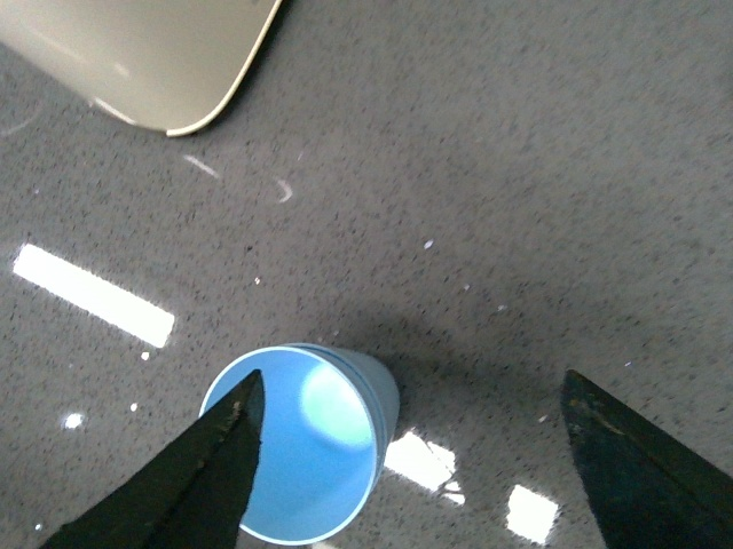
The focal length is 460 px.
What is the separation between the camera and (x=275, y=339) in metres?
0.30

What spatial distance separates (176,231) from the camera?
0.33 metres

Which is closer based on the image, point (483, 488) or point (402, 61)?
point (483, 488)

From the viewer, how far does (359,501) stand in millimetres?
182

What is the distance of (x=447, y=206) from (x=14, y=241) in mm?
339

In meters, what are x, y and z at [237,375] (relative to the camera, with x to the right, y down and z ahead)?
(-0.055, 0.040, 0.192)

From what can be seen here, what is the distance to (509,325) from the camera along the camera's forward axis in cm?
26.6

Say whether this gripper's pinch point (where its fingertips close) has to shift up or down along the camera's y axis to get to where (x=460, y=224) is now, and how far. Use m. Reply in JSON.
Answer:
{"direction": "up", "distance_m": 0.057}

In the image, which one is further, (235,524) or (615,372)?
(615,372)

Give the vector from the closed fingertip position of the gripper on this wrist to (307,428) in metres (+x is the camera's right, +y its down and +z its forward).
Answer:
(-0.042, 0.063, 0.163)

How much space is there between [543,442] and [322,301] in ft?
0.50

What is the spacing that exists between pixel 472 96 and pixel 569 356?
174 millimetres

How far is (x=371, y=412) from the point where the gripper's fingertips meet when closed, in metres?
0.09

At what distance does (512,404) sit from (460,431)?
3.3 centimetres

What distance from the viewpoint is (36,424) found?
1.070ft

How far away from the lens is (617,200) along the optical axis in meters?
0.26

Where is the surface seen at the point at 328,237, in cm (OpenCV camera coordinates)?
(-2.6, -2.8, 30.1)

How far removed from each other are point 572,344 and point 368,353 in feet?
0.39

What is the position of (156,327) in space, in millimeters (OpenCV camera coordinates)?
(-147, 33, 317)

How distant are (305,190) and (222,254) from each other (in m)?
0.07

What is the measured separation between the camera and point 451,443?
0.26m

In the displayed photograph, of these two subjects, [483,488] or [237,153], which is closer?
[483,488]

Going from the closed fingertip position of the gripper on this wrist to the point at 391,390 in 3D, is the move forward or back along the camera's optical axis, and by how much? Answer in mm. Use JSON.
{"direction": "forward", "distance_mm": 147}

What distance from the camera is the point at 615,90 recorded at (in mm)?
275

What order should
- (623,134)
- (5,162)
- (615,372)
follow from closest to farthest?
(615,372) < (623,134) < (5,162)

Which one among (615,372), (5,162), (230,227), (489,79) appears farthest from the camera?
(5,162)

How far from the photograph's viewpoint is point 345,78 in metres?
0.32
